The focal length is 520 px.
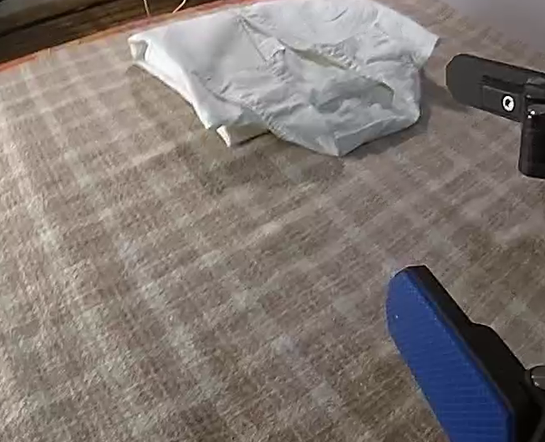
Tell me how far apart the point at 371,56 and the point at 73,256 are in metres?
0.329

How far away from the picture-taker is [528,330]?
282 millimetres

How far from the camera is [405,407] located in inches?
10.09

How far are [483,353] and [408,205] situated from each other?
0.931 feet

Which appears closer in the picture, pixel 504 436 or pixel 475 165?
pixel 504 436

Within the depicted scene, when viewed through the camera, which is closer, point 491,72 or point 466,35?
point 491,72

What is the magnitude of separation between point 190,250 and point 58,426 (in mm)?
137

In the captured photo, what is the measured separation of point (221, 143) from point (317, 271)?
0.143 metres

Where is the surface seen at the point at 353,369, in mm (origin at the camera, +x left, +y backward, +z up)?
(-45, -269, -81)

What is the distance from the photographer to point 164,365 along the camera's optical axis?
0.876 ft

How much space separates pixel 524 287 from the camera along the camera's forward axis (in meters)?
0.304

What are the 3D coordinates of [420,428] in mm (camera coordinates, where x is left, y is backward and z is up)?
(-81, -249, -111)

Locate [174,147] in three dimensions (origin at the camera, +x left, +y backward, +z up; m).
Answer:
(0.076, -0.392, 0.057)

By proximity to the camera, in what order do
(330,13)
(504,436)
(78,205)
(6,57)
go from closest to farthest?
(504,436), (78,205), (330,13), (6,57)

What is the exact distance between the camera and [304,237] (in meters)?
0.332

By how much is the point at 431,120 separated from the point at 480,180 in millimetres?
85

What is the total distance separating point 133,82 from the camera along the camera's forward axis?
0.462 m

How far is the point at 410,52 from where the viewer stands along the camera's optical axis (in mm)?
475

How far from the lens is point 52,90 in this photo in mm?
450

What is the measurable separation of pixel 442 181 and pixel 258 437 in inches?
9.02

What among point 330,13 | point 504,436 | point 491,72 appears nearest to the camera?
point 504,436

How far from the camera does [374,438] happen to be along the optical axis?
24.5cm

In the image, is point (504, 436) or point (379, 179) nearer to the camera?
point (504, 436)
